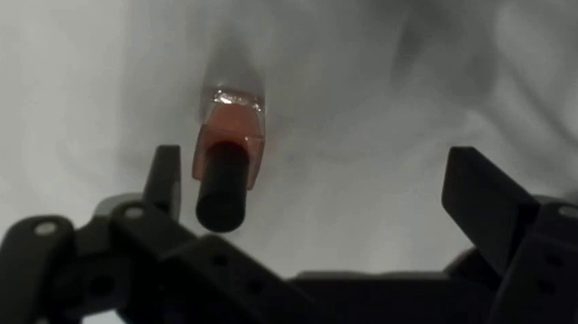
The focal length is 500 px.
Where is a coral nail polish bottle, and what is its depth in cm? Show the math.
Pixel: (232, 139)
Opposite edges: (194, 156), (259, 165)
Size in pixels = sqrt((259 - 194)^2 + (165 - 156)^2) = 66 px
Real size ≈ 2.7 cm
Depth = focal length * real size / size in pixels = 500 * 2.7 / 66 = 20.5 cm
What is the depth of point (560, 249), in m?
0.095
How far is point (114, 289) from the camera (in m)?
0.115
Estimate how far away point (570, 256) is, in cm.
9.3
